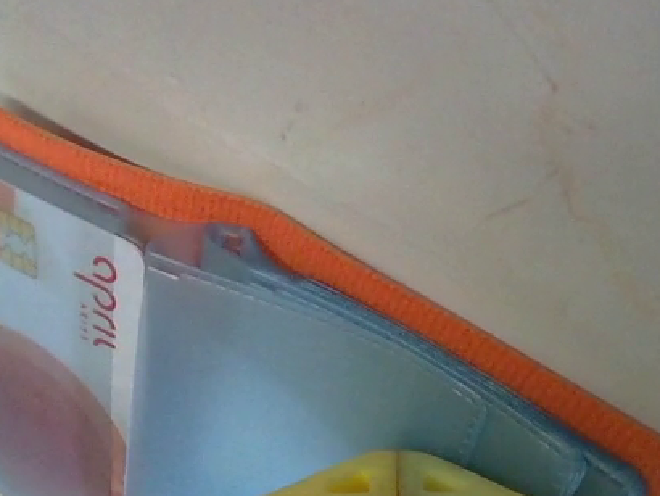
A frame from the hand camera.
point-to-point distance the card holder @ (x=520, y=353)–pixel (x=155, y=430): 68 mm
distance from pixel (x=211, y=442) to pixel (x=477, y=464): 47 mm
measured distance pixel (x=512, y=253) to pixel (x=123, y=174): 63 mm
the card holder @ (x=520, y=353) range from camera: 80 mm
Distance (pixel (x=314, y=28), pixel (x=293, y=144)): 17 mm
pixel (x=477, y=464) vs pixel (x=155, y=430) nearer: pixel (x=477, y=464)
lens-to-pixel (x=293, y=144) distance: 92 mm
